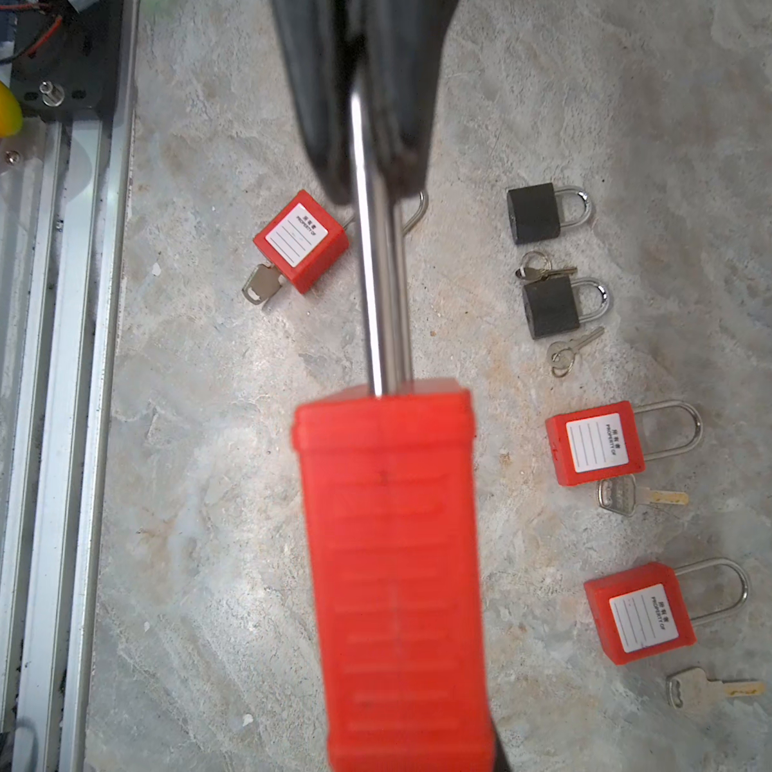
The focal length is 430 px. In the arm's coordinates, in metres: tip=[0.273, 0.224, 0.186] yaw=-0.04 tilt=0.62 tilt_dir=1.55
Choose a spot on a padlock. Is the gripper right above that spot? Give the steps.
Padlock: at (646, 623)
Where the gripper would land: (416, 546)
Offset right in the image ≈ 0.125 m
Offset up in the image ≈ -0.035 m
Image right, in the arm's axes = (cos(yaw), sin(yaw)) = (cos(-0.04), sin(-0.04)) = (0.999, -0.040)
Image up, in the arm's axes = (-sin(yaw), cos(yaw)) = (0.040, 0.999)
Move = offset right × image right + offset up × image up = 0.125 × (0.999, -0.040) + (-0.035) × (0.040, 0.999) = (0.123, -0.040) m
Goal = tip + move = (0.273, 0.224) + (0.123, -0.040) = (0.396, 0.184) m
Length of the move = √(0.123² + (-0.040)²) = 0.129 m
Lined up (within 0.02 m)? 0.129 ≥ 0.02, so no
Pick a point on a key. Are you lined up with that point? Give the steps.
Key: at (693, 693)
Where the gripper would land: (416, 546)
Offset right in the image ≈ 0.157 m
Offset up in the image ≈ -0.076 m
Image right, in the arm's axes = (cos(yaw), sin(yaw)) = (cos(-0.04), sin(-0.04)) = (0.999, -0.040)
Image up, in the arm's axes = (-sin(yaw), cos(yaw)) = (0.040, 0.999)
Move = offset right × image right + offset up × image up = 0.157 × (0.999, -0.040) + (-0.076) × (0.040, 0.999) = (0.154, -0.082) m
Goal = tip + move = (0.273, 0.224) + (0.154, -0.082) = (0.427, 0.142) m
Length of the move = √(0.154² + (-0.082)²) = 0.174 m
Lined up (within 0.02 m)? 0.174 ≥ 0.02, so no
